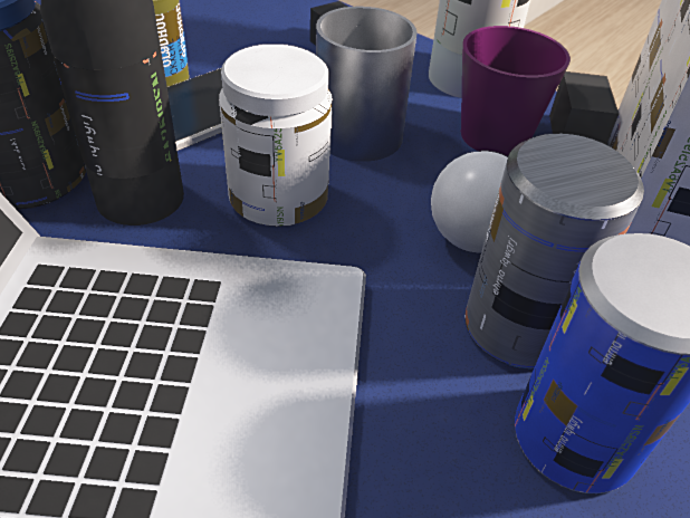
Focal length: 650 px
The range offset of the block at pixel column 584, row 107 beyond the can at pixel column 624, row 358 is 254 millimeters.
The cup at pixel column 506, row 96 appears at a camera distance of 478 millimeters.
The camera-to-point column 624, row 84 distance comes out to 1943 millimeters.
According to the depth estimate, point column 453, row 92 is 586 millimeters from the camera.
